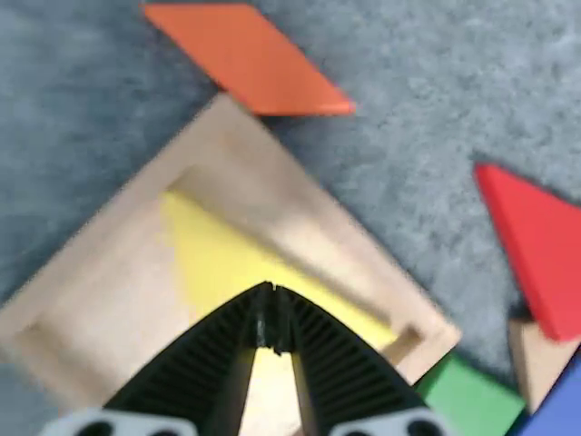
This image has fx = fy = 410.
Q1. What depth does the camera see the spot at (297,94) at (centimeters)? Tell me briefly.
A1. In this image, the depth of the spot at (297,94) is roughly 13.9 centimeters.

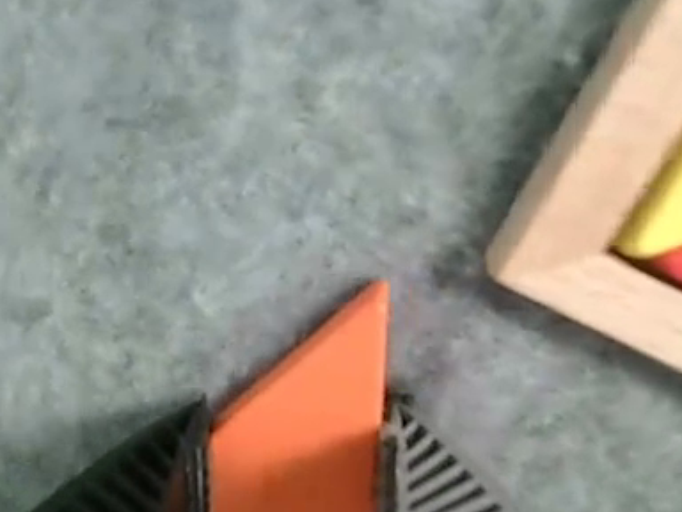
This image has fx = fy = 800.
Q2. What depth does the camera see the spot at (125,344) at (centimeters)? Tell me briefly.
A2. In this image, the depth of the spot at (125,344) is roughly 11.6 centimeters.

